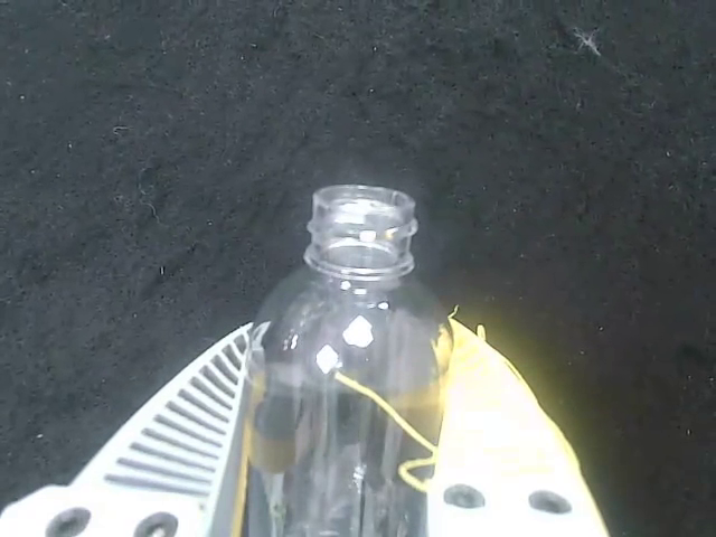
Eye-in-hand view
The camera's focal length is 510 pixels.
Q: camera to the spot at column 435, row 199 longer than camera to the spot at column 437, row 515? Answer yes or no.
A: Yes
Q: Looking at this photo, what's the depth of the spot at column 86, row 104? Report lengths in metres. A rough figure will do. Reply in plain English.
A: Roughly 0.21 metres from the viewpoint.
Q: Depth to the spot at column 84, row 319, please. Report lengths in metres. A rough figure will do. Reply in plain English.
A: About 0.19 metres.
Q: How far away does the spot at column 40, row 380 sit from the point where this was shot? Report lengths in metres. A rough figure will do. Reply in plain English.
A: It's roughly 0.19 metres from the lens.
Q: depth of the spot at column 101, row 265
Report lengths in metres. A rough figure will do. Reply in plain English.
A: It's roughly 0.20 metres from the lens.
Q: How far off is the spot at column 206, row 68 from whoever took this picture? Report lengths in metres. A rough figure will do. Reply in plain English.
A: Somewhere near 0.21 metres.
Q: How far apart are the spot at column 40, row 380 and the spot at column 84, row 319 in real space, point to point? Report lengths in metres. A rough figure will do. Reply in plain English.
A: My estimate is 0.03 metres.
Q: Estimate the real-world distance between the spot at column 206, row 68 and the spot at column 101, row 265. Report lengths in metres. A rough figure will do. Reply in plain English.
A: The distance is about 0.09 metres.
